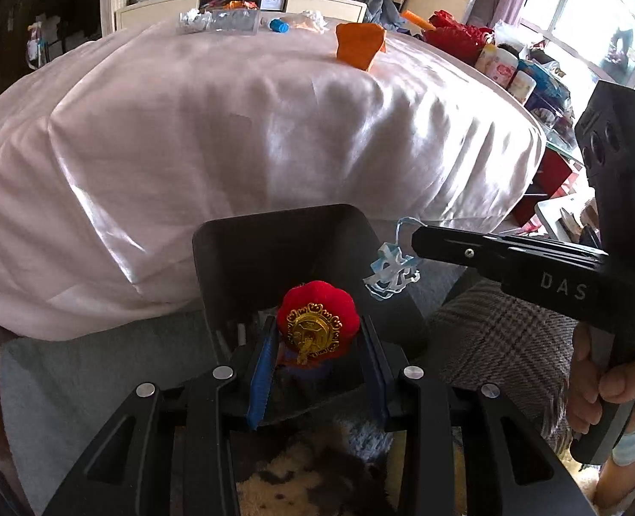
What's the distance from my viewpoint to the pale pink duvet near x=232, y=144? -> 17.1 centimetres.
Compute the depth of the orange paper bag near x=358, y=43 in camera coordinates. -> 15.8 centimetres.
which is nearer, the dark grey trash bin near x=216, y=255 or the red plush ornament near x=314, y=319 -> The red plush ornament.
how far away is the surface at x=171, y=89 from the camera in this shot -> 11.9 centimetres.
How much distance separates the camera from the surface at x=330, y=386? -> 36.0 centimetres.
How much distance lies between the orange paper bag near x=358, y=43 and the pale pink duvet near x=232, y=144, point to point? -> 13.1 centimetres.
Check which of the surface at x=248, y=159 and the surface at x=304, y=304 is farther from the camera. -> The surface at x=248, y=159.
